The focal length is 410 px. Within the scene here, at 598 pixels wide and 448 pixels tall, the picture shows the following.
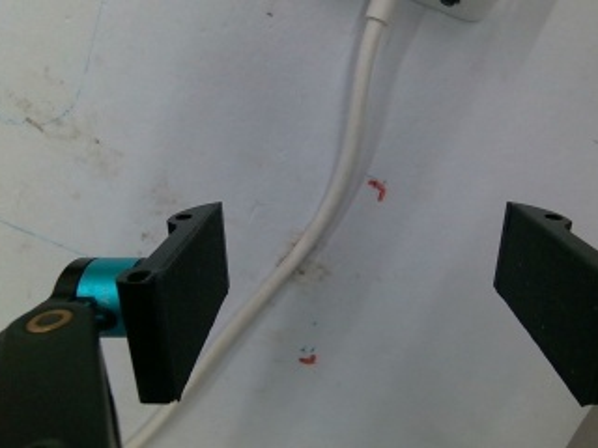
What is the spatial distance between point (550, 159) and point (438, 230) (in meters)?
0.06

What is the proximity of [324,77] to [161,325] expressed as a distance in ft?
0.47

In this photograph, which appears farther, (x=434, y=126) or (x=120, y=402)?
(x=120, y=402)

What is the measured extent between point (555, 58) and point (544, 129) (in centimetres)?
3.0

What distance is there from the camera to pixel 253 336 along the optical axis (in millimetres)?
218

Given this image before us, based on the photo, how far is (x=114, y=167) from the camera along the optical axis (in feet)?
0.69

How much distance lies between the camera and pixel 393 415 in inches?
8.51

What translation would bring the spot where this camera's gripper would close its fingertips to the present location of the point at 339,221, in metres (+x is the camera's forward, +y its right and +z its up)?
(0.088, 0.002, 0.003)

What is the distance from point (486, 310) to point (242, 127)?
0.494 ft

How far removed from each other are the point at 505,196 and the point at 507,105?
42 mm

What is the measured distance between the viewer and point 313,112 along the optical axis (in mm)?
190

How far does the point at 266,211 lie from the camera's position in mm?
203

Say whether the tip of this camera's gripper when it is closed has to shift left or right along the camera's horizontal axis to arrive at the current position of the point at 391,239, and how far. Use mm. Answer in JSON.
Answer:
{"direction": "right", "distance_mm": 28}

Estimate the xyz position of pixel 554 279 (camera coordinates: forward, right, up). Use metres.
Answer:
(0.083, 0.055, -0.012)

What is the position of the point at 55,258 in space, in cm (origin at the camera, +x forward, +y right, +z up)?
(22.5, -13.0, -1.8)

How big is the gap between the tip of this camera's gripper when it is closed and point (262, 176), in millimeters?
99

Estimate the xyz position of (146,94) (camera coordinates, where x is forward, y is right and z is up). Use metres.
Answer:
(0.200, -0.073, 0.062)

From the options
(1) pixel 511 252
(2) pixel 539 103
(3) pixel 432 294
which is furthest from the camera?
(3) pixel 432 294

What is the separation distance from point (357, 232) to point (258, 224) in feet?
0.16

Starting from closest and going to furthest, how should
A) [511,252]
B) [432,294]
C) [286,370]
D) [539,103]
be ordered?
1. [511,252]
2. [539,103]
3. [432,294]
4. [286,370]

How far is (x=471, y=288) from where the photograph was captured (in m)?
0.20

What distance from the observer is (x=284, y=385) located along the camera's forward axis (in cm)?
22.1

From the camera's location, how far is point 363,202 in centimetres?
19.5

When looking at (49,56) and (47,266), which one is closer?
(49,56)

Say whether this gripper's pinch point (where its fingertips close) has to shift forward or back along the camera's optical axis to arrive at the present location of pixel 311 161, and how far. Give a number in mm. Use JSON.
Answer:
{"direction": "forward", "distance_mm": 84}

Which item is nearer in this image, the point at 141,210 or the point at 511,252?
the point at 511,252

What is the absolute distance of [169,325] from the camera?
0.08 meters
